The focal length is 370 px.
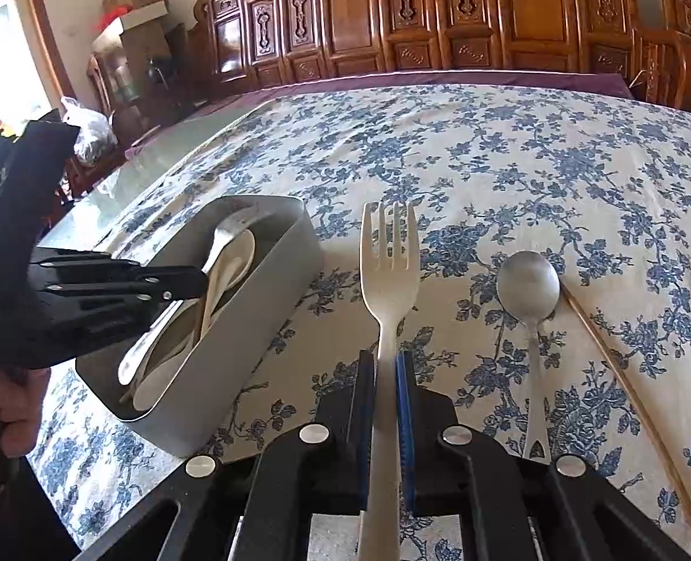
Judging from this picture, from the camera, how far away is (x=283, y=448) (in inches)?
2.96

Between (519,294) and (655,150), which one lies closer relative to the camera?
(519,294)

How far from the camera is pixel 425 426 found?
0.085 m

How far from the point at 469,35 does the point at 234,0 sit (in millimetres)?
1172

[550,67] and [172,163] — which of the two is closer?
[172,163]

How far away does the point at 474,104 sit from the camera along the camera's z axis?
0.487 m

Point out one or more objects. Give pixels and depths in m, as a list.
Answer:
- box (269, 325): 0.250 m
- white fork (388, 266): 0.155 m
- blue floral tablecloth (565, 159): 0.328 m
- metal spoon (529, 289): 0.215 m

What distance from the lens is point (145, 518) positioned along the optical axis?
0.173 ft

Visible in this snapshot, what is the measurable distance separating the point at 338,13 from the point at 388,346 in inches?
59.31

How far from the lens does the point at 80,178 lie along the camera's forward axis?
129.7 cm

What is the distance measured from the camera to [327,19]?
120.8cm

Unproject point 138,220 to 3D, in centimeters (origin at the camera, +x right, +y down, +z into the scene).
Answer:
(-31.9, -8.9, 49.0)

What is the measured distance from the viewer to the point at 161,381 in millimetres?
230

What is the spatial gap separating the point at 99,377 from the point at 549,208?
0.404m

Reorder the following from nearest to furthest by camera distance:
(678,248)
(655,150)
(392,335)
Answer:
(392,335) → (678,248) → (655,150)

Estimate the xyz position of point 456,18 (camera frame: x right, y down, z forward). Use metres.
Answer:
(0.355, -0.905, 0.976)

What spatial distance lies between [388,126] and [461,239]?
27.5 cm

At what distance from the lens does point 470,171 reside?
351 millimetres
